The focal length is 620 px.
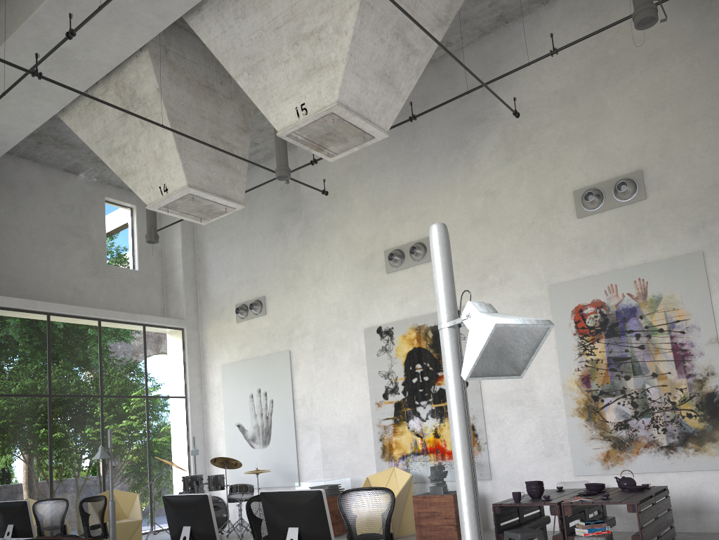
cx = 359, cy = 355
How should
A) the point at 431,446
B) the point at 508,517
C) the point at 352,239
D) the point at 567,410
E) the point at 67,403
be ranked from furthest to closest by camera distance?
1. the point at 67,403
2. the point at 352,239
3. the point at 431,446
4. the point at 567,410
5. the point at 508,517

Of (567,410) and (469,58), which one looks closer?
(567,410)

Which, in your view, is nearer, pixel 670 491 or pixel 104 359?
pixel 670 491

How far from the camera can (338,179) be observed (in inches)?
506

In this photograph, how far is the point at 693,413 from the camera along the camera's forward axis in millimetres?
8587

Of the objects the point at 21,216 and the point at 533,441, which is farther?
the point at 21,216

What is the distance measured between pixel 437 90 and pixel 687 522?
842cm

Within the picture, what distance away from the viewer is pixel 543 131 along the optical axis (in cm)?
1019

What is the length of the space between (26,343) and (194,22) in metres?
25.3

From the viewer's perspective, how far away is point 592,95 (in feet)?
32.0

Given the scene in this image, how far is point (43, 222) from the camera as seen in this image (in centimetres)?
1393

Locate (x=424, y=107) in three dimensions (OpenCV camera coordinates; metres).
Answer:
(1.23, -4.68, 11.65)

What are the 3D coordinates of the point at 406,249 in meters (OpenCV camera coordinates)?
(0.88, -2.02, 11.68)

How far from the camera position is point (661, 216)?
902 cm

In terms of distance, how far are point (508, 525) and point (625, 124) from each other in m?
6.34

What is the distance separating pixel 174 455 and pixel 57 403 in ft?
22.6

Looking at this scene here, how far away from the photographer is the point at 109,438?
358 inches

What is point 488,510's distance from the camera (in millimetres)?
10370

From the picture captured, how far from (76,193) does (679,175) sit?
1281 centimetres

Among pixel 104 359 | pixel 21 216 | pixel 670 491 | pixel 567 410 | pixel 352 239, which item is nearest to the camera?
pixel 670 491

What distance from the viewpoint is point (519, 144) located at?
1044 cm

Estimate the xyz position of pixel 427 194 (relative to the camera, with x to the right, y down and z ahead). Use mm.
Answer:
(1263, -3005, 11492)

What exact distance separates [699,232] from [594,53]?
3.39m
